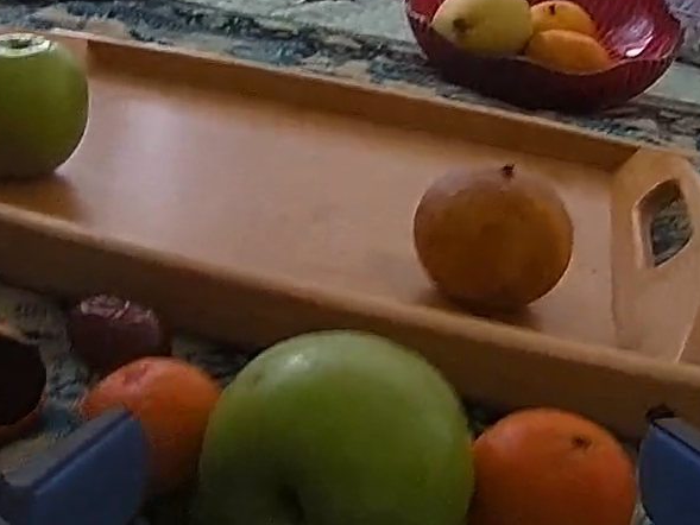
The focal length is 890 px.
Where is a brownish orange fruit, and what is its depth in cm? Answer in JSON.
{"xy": [494, 236], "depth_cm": 27.7}
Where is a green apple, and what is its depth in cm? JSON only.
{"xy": [19, 106], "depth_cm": 31.1}
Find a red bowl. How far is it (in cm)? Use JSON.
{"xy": [546, 29], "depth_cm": 65.9}
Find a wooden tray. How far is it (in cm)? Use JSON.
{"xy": [219, 213], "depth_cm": 34.0}
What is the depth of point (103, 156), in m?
0.38
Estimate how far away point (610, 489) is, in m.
0.18
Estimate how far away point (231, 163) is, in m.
0.39
